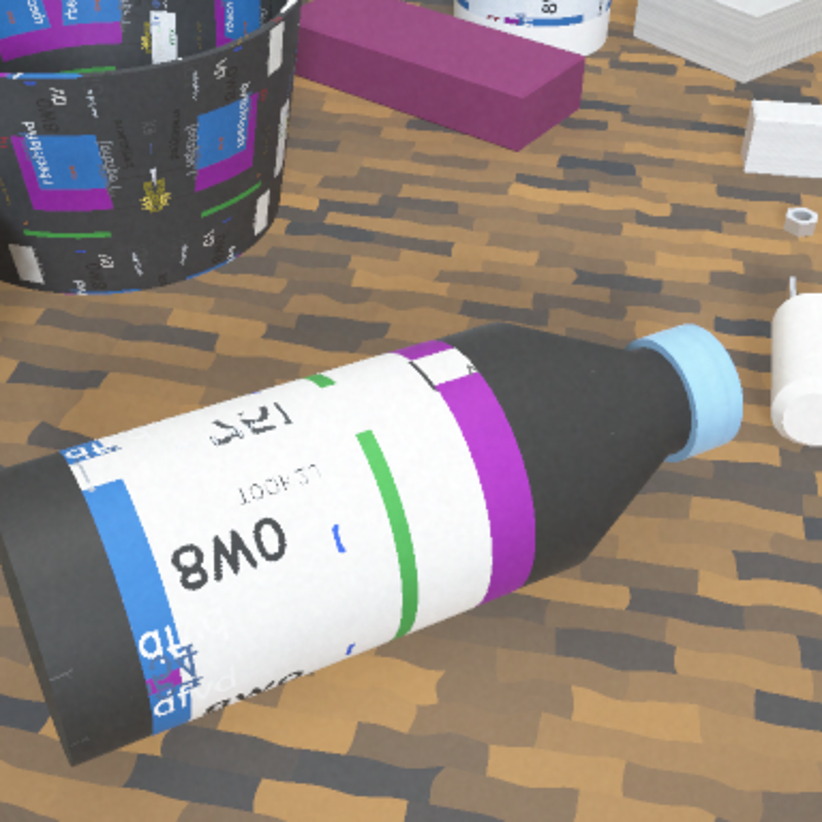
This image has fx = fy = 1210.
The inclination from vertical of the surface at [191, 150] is 8 degrees.
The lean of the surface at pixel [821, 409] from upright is 0 degrees.
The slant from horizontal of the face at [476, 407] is 22 degrees.
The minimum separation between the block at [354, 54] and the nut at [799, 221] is 95mm.
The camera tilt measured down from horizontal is 40 degrees.
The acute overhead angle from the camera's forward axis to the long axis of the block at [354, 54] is 55 degrees.
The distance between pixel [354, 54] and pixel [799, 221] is 176mm.
